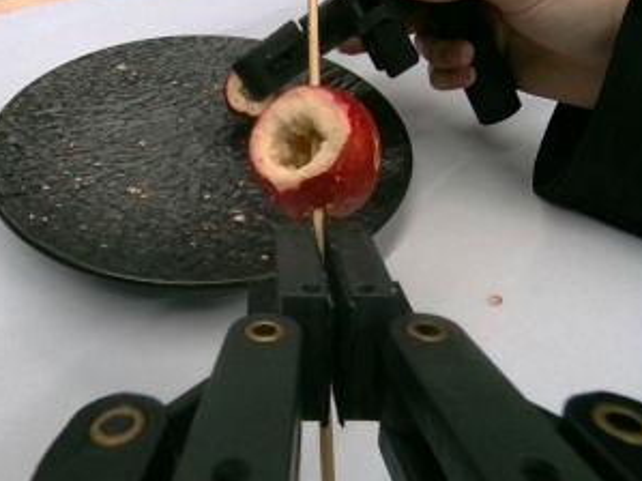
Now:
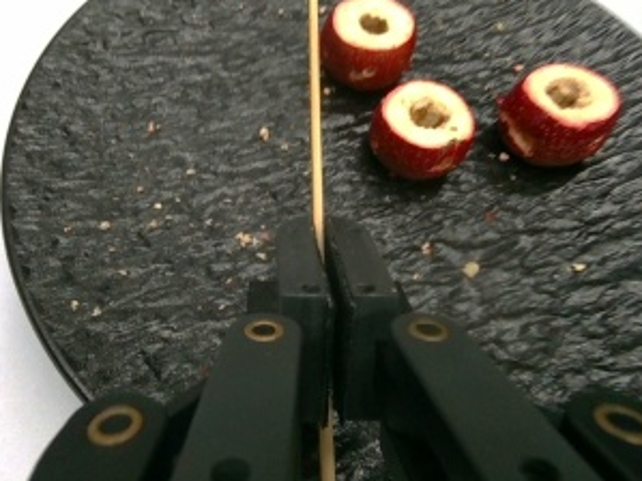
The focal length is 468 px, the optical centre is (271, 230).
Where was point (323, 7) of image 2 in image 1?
[174, 80]
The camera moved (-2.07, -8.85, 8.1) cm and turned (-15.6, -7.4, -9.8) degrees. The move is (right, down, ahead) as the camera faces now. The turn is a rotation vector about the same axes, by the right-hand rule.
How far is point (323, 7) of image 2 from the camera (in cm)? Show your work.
Match in image 1: (174, 80)
Lens distortion: small
Corrected for the turn = (174, 80) rotated by (15.6, 7.4, 9.8) degrees = (268, -86)
Parallax in y = -86 − 7 = -93 px
Pixels from centre = -86 − 230 = -316 px
Depth = (focal length × move down − pixels from centre × move ahead) ÷ parallax = (468 × (-8.85) − (-316) × 8.1) ÷ (-93) = (-4141.8 − (-2559.6)) ÷ (-93) = -1582.2 ÷ (-93) = 17.0 cm
